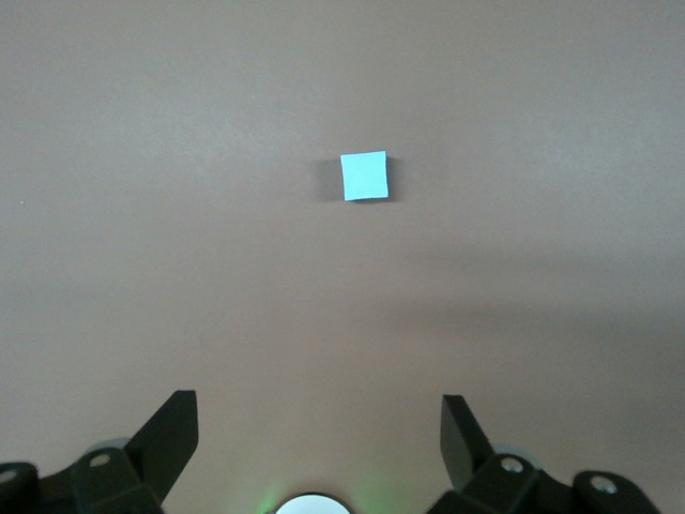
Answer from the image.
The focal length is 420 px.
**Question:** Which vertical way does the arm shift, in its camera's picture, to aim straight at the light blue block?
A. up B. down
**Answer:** A

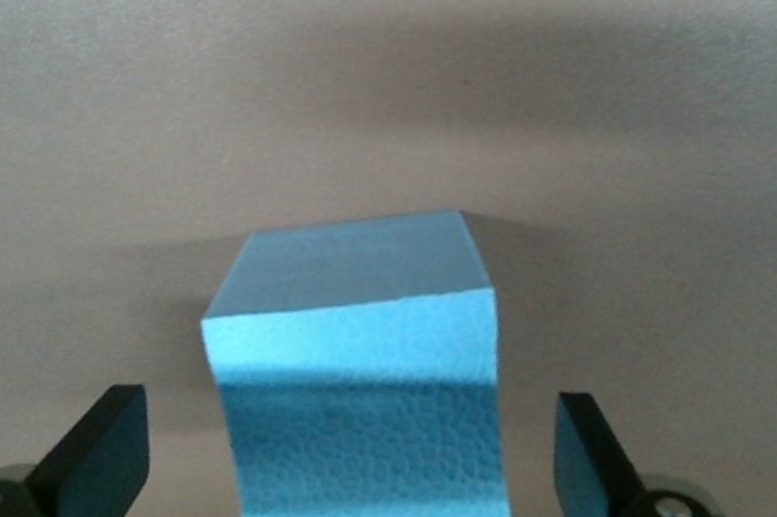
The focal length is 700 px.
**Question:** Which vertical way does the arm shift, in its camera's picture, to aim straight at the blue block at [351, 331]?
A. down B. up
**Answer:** B

